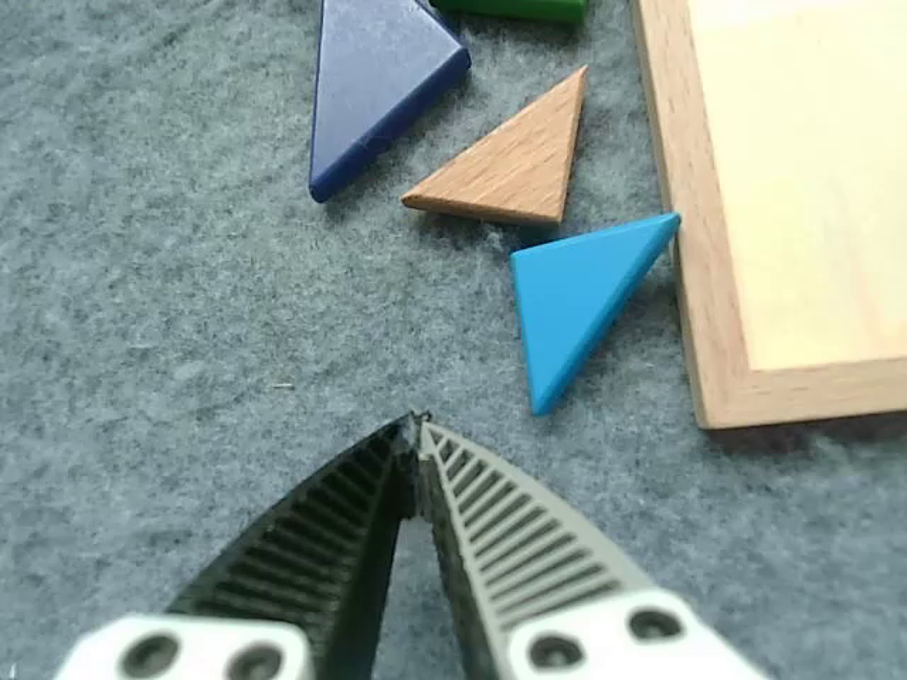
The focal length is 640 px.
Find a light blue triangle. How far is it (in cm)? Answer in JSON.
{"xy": [574, 298], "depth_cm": 12.7}
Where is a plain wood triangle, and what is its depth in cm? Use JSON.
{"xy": [516, 162], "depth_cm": 13.2}
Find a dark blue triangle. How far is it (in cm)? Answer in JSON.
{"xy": [373, 78], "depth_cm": 13.9}
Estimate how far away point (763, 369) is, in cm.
12.4
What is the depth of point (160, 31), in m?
0.159
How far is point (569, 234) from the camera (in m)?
0.138
